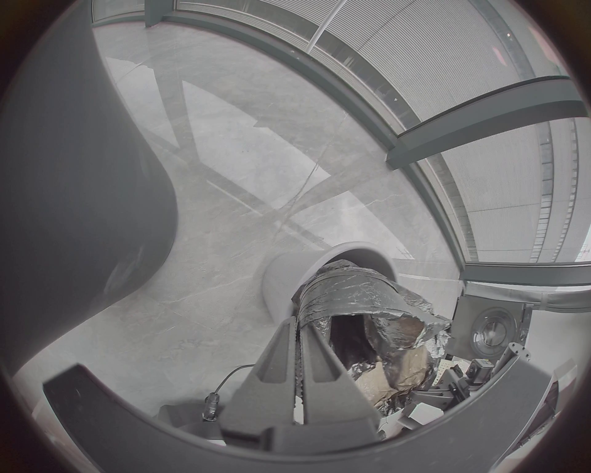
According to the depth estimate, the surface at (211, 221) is 13.9 in from the camera.
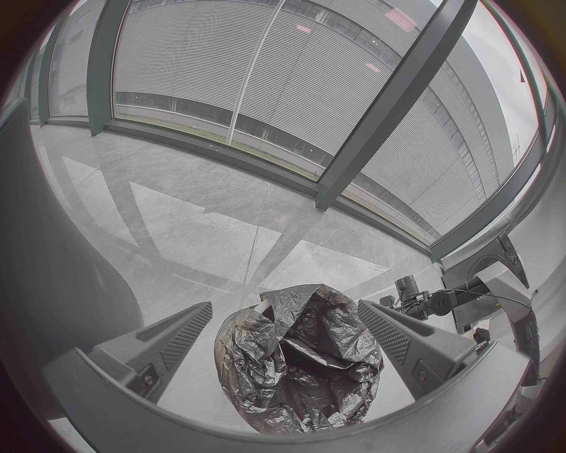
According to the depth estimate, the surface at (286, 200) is 28.8 in from the camera.
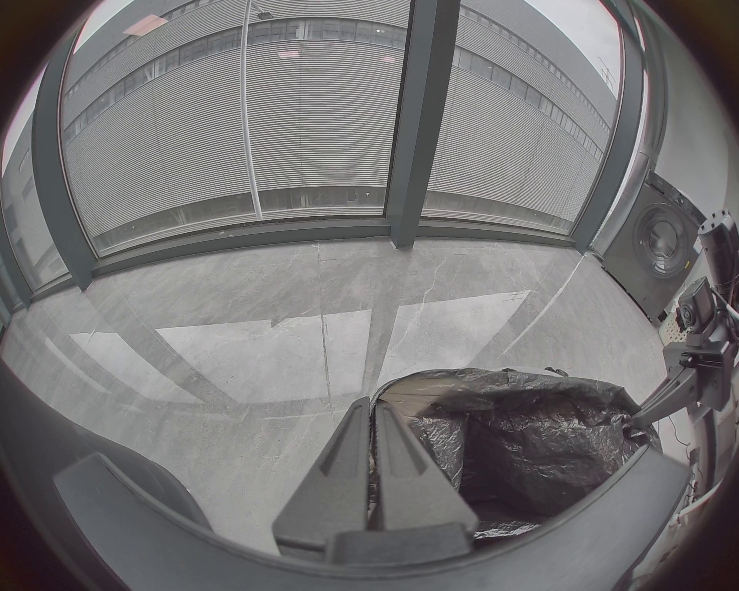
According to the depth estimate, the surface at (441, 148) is 23.2 in from the camera.
